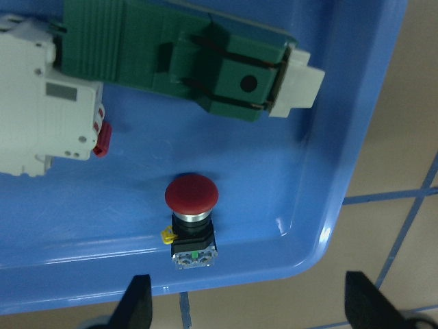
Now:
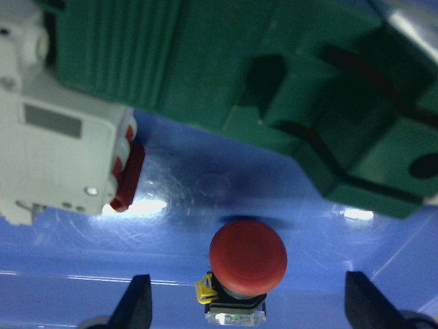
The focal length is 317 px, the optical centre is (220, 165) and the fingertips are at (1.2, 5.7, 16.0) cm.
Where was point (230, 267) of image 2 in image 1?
[180, 199]
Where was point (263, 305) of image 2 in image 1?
[214, 241]
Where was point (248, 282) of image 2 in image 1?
[193, 206]
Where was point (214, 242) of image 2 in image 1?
[167, 190]
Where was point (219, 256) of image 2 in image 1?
[171, 196]
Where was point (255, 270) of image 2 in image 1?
[197, 199]
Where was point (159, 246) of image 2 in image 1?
[131, 213]
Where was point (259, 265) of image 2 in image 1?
[199, 196]
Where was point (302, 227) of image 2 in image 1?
[228, 176]
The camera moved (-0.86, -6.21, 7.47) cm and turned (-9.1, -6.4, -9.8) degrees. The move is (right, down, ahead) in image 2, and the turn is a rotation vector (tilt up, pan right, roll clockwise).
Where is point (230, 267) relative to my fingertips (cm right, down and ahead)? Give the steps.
In image 1: (180, 199)
Lens distortion: small
With the camera's turn undone = (180, 199) rotated by (9.1, 6.4, 9.8) degrees = (215, 144)
Disparity in y = 144 - 267 = -123 px
Pixels from centre = 144 - 165 = -21 px
Depth = (focal length × move down - pixels from centre × move ahead) / disparity = (317 × (-6.21) - (-21) × 7.47) / (-123) = (-1968.57 - (-156.87)) / (-123) = -1811.7 / (-123) = 14.7 cm
Right of the camera = (x - centre x) × depth / focal length = (230 - 220) × 14.7 / 317 = 0.5 cm
Down from the camera = (y - centre y) × depth / focal length = (267 - 165) × 14.7 / 317 = 4.7 cm
Offset = (right, down, depth) - fingertips = (0.5, 4.7, 14.7) - (1.2, 5.7, 16.0) = (-0.7, -1.0, -1.3) cm
If I closed now, would that point be between the fingertips? maybe
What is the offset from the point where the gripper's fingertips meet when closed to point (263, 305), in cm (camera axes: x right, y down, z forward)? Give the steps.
In image 1: (214, 241)
Lens distortion: small
With the camera's turn undone = (214, 241) rotated by (9.1, 6.4, 9.8) degrees = (241, 191)
Disparity in y = 191 - 305 = -114 px
Pixels from centre = 191 - 165 = 26 px
Depth = (focal length × move down - pixels from centre × move ahead) / disparity = (317 × (-6.21) - 26 × 7.47) / (-114) = (-1968.57 - 194.22) / (-114) = -2162.79 / (-114) = 19.0 cm
Right of the camera = (x - centre x) × depth / focal length = (263 - 220) × 19.0 / 317 = 2.6 cm
Down from the camera = (y - centre y) × depth / focal length = (305 - 165) × 19.0 / 317 = 8.4 cm
Offset = (right, down, depth) - fingertips = (2.6, 8.4, 19.0) - (1.2, 5.7, 16.0) = (1.4, 2.7, 3.0) cm
If I closed now, would that point be between the fingertips? no
